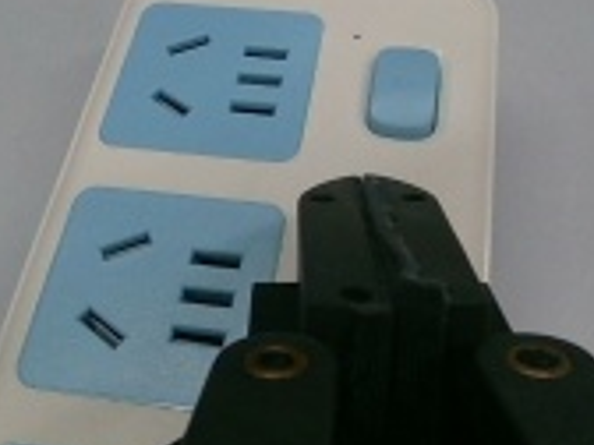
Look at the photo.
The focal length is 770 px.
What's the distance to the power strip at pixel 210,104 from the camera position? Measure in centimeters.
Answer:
13.1 centimeters.
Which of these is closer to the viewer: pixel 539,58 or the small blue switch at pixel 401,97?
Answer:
The small blue switch at pixel 401,97.
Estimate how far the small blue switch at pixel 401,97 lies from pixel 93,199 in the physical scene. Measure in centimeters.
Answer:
5.2 centimeters.
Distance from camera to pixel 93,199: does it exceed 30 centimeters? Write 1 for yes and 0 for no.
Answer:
0
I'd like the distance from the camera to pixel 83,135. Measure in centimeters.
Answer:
13.0 centimeters.
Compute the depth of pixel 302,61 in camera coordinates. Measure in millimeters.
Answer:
134 millimeters.
